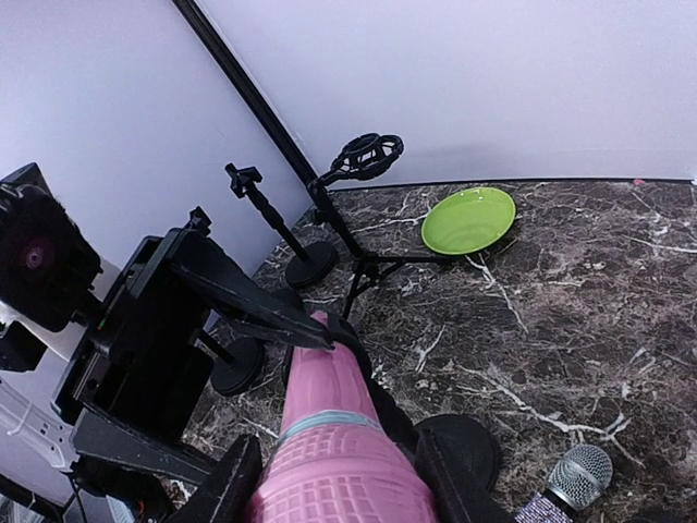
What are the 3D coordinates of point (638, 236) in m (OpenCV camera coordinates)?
(0.376, -0.032, 0.362)

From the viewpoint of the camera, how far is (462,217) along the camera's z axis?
22.19 inches

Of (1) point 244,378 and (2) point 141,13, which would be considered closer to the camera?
(1) point 244,378

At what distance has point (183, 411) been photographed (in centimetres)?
17.3

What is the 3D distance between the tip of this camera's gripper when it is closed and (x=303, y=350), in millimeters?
72

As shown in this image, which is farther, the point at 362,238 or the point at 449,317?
the point at 362,238

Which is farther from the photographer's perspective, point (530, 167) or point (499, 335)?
point (530, 167)

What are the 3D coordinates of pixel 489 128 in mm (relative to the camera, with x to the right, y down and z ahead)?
(250, -222, 556)

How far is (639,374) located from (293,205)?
0.817m

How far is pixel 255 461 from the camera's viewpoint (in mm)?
80

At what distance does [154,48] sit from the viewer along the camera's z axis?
63.9 centimetres

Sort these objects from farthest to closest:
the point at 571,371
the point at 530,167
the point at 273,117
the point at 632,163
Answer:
the point at 273,117 → the point at 530,167 → the point at 632,163 → the point at 571,371

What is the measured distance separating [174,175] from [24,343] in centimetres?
59.0

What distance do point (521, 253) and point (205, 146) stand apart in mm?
657

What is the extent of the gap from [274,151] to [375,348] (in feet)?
1.935

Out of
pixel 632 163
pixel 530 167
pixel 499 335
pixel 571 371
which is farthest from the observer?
pixel 530 167

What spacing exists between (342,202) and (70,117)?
60.6cm

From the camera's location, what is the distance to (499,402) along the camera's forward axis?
33.9 centimetres

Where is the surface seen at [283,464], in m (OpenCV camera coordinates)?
(-0.012, 0.044, 0.073)

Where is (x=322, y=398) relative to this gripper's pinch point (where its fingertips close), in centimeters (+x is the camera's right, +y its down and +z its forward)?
(-0.5, -1.1, 1.5)

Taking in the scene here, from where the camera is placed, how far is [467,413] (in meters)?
0.349

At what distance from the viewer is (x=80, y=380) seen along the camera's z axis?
0.442 feet

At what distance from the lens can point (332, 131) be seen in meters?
0.778

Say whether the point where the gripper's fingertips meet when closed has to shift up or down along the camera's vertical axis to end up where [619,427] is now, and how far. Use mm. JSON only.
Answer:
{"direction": "down", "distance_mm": 97}

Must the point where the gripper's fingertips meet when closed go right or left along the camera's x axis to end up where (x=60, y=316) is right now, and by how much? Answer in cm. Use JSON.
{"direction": "left", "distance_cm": 10.4}

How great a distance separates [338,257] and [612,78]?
538 mm

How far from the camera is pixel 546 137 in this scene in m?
0.503
